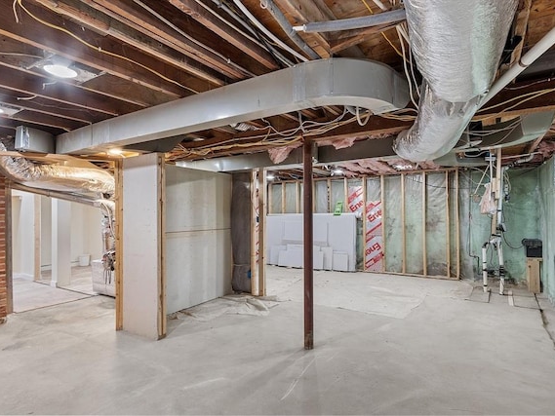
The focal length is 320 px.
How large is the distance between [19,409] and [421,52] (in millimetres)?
3039

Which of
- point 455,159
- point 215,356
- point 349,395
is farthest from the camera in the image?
point 455,159

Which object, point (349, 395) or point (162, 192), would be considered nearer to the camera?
point (349, 395)

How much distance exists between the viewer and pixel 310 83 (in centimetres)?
180

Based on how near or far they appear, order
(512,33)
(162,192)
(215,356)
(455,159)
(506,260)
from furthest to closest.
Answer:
(506,260) > (455,159) > (162,192) > (215,356) > (512,33)

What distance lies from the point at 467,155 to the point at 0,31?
16.5 feet

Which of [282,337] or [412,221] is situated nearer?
[282,337]

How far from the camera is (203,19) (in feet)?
4.81

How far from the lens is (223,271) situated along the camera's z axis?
4.92m

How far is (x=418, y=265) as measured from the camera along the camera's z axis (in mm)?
6364

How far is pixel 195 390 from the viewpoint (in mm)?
2301

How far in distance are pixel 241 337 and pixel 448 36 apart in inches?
120

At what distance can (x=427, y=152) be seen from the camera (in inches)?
101

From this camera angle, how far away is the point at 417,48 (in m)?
1.15

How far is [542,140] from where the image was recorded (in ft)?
12.6

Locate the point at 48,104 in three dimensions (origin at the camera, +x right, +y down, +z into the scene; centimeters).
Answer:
(-191, -86, 272)

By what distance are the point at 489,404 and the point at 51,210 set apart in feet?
24.2

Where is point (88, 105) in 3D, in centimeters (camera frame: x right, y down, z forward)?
(-153, -83, 263)

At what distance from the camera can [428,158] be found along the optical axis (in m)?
2.90

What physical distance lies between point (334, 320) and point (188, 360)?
1736mm

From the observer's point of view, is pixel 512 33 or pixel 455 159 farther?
pixel 455 159

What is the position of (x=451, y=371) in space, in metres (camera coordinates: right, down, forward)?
(1.37, 1.29, 2.49)

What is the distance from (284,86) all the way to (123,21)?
2.84 ft
